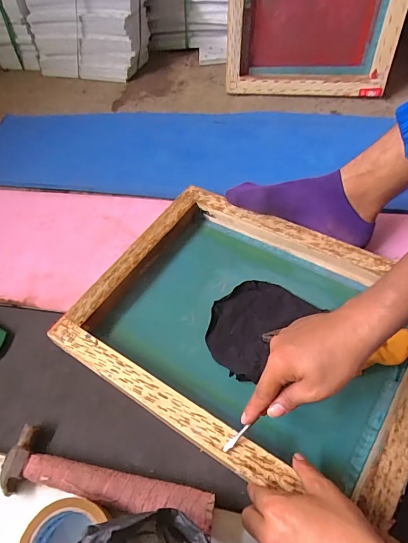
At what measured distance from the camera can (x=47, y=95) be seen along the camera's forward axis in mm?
1036

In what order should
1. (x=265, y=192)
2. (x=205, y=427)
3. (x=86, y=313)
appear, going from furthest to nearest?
(x=265, y=192)
(x=86, y=313)
(x=205, y=427)

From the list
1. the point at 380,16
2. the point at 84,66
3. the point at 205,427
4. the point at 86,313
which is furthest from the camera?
the point at 84,66

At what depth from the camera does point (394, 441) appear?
1.354 feet

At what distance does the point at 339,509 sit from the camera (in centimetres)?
31.9

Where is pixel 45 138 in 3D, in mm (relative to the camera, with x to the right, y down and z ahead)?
(-376, -314, 859)

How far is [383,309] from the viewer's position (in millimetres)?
352

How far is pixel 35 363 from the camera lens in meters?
0.523

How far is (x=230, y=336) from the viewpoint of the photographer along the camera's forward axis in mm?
533

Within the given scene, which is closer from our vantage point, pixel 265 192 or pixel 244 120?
pixel 265 192

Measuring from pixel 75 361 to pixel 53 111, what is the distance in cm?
82.0

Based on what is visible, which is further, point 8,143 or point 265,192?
point 8,143

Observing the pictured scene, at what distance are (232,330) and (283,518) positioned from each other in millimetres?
260

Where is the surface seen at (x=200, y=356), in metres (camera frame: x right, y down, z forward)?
(-0.007, 0.123, 0.514)

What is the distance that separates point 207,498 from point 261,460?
0.073m

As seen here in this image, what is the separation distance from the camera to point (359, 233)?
0.579 m

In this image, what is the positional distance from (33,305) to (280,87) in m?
0.746

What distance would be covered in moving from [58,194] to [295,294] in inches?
19.68

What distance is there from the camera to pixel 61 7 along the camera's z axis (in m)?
0.921

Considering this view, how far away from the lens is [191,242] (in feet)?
2.169

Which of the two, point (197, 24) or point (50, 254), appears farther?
point (197, 24)

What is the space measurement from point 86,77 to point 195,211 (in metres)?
0.641

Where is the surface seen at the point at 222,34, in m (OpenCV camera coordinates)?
(0.047, -0.654, 1.058)
